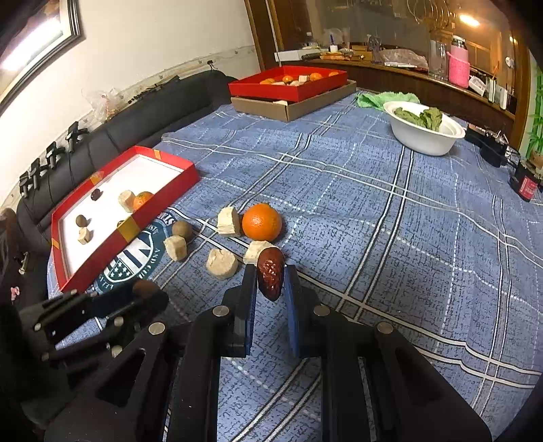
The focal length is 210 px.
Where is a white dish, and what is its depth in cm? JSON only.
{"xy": [423, 140], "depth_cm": 22.5}
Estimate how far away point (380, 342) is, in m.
0.06
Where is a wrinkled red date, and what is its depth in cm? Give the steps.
Position in the image: (270, 264)
Endpoints: (268, 298), (271, 247)
Size in the image = √((271 − 268)² + (298 − 247)²) = 51 px
Actual size ≈ 3.1 cm
Depth = focal length × actual size / size in the image = 210 × 3.1 / 51 = 12.8 cm
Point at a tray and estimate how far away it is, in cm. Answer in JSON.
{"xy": [247, 86], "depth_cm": 43.3}
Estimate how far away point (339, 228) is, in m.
0.18
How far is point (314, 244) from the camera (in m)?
0.18
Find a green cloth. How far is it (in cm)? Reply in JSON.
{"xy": [366, 100], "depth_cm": 39.9}
